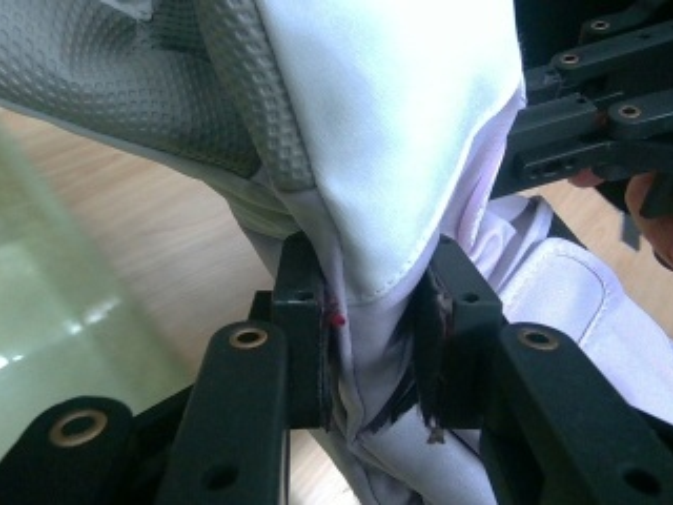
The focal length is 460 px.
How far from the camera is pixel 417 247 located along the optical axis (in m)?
0.085

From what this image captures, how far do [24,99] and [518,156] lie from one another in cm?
11.8

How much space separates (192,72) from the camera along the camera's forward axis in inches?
3.35

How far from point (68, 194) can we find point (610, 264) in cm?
46.2

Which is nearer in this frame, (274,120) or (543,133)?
(274,120)

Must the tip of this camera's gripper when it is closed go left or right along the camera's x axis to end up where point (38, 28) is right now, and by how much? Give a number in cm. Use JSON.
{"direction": "left", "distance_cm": 5.7}

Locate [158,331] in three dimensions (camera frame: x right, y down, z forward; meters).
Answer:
(-0.100, 0.044, 0.253)

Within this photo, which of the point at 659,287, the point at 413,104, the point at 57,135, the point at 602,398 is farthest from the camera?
the point at 659,287

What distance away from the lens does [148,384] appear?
9.35 inches

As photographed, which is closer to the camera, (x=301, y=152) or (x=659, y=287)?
(x=301, y=152)

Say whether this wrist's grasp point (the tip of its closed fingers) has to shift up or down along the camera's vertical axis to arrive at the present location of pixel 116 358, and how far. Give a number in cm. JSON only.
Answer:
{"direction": "down", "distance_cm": 4.9}

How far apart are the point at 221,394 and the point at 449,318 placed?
0.038 m

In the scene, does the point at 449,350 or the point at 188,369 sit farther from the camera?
the point at 188,369

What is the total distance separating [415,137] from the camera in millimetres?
80

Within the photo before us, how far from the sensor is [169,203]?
11.62 inches

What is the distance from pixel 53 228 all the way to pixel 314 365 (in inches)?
9.54

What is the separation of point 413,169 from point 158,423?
58mm

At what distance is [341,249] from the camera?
83 mm

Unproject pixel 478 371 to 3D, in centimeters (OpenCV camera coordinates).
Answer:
(2.3, 2.0, 7.5)

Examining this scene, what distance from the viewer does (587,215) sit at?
1.534 ft

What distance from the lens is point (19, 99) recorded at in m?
0.078

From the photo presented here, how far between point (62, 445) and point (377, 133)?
2.46 inches

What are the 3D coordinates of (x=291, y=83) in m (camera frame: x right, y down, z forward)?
(-0.007, -0.026, 0.070)

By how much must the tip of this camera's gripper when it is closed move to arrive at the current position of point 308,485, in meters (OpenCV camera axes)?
(-0.022, 0.118, 0.131)

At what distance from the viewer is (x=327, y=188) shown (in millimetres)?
76

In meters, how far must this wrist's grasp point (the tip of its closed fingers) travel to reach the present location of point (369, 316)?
0.027

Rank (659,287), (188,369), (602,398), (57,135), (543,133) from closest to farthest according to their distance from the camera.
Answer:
(602,398) → (543,133) → (188,369) → (57,135) → (659,287)
